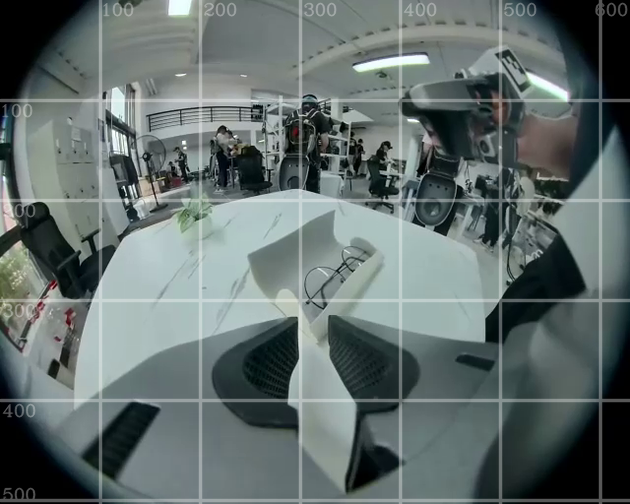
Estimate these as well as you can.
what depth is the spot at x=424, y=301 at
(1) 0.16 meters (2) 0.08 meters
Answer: (1) 0.16 meters
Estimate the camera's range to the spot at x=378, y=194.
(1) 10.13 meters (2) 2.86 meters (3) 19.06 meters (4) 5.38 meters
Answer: (2) 2.86 meters
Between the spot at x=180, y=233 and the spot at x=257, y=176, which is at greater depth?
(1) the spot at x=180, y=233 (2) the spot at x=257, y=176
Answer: (2) the spot at x=257, y=176
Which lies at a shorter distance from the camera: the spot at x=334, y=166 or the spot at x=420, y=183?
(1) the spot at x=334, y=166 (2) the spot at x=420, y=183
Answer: (2) the spot at x=420, y=183
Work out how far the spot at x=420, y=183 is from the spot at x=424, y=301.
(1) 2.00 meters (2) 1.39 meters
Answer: (2) 1.39 meters
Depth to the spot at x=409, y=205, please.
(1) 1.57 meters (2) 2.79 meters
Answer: (1) 1.57 meters
